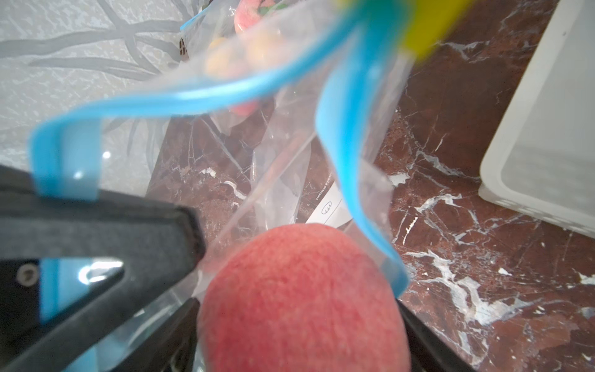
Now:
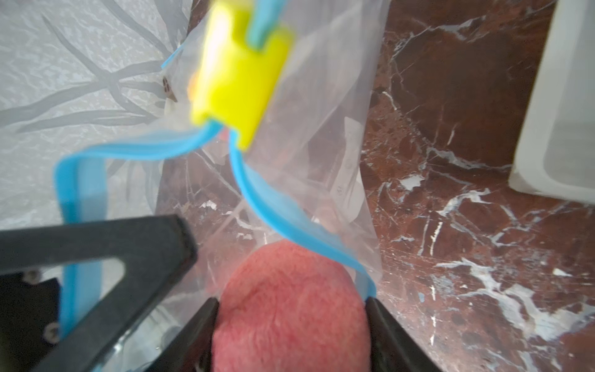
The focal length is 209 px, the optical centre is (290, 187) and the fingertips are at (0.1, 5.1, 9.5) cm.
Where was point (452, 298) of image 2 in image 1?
[414, 282]
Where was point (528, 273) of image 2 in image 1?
[478, 269]
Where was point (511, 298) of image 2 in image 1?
[461, 288]
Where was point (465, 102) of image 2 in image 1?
[457, 115]
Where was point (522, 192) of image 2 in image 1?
[487, 201]
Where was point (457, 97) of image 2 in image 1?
[451, 110]
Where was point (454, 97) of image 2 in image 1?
[448, 109]
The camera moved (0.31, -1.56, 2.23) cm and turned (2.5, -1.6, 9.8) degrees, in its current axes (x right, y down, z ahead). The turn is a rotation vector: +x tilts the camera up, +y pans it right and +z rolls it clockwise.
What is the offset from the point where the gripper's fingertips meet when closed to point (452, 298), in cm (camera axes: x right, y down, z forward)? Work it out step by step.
In image 1: (414, 282)
Lens distortion: small
Corrected for the turn = (414, 282) rotated by (-2.5, 1.6, -9.8) degrees = (440, 271)
Parallax in y = 271 − 298 = -27 px
Pixels from centre = 271 − 187 = 84 px
Depth = (focal length × move down − pixels from centre × move ahead) ÷ parallax = (209 × (-1.56) − 84 × 2.23) ÷ (-27) = (-326.04 − 187.32) ÷ (-27) = -513.36 ÷ (-27) = 19.0 cm
Right of the camera ≈ 14.8 cm
Down from the camera ≈ 9.4 cm
Offset = (right, down, depth) − fingertips = (14.8, 9.4, 19.0) − (0.1, 5.1, 9.5) = (14.7, 4.3, 9.5) cm
Between the fingers? no
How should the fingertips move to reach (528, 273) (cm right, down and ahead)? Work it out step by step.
In image 1: (478, 269)
Lens distortion: small
Corrected for the turn = (478, 269) rotated by (-2.5, 1.6, -9.8) degrees = (504, 247)
Parallax in y = 247 − 273 = -26 px
Pixels from centre = 247 − 187 = 60 px
Depth = (focal length × move down − pixels from centre × move ahead) ÷ parallax = (209 × (-1.56) − 60 × 2.23) ÷ (-26) = (-326.04 − 133.8) ÷ (-26) = -459.84 ÷ (-26) = 17.7 cm
Right of the camera ≈ 20.2 cm
Down from the camera ≈ 6.8 cm
Offset = (right, down, depth) − fingertips = (20.2, 6.8, 17.7) − (0.1, 5.1, 9.5) = (20.1, 1.7, 8.2) cm
Between the fingers? no
